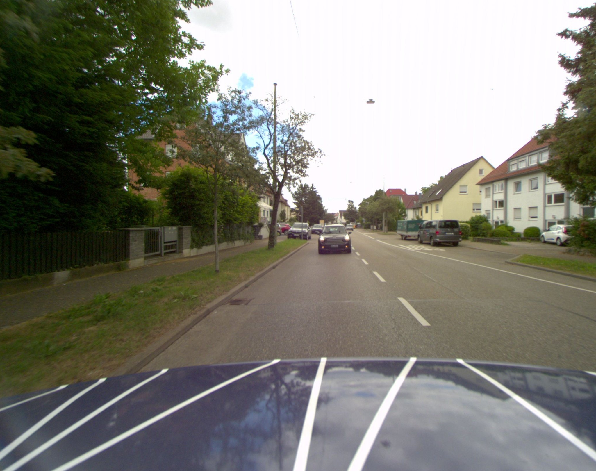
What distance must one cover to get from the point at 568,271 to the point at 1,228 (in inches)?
583

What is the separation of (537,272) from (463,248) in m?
9.36

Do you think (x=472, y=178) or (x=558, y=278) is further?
(x=472, y=178)

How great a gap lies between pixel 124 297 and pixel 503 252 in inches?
682

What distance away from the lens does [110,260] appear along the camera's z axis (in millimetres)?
8019

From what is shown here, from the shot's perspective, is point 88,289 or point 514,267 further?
point 514,267

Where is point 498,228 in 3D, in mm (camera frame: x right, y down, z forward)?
(21378, -728, 26012)

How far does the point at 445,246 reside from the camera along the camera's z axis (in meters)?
18.9

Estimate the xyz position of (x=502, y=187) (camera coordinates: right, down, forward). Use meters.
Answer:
(23.99, -5.58, 28.45)

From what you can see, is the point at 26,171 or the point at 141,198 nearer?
the point at 26,171

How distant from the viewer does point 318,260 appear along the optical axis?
1235 cm

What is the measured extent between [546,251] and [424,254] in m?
7.48

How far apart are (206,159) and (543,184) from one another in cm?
2890

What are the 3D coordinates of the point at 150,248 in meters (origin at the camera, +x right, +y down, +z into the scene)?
(-5.86, 0.49, 11.40)

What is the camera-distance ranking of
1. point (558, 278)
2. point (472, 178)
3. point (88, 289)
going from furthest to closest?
point (472, 178) → point (558, 278) → point (88, 289)

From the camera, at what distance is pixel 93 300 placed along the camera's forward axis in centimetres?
587

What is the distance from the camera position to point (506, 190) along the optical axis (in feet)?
86.6

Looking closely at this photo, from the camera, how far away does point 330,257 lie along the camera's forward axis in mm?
13467

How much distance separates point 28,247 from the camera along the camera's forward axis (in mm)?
6032

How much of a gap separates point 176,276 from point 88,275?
6.41 ft

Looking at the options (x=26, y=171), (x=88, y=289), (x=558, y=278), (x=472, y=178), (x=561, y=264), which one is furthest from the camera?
(x=472, y=178)

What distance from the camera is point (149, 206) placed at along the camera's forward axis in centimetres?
1174

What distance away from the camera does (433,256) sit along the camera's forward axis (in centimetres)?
1294
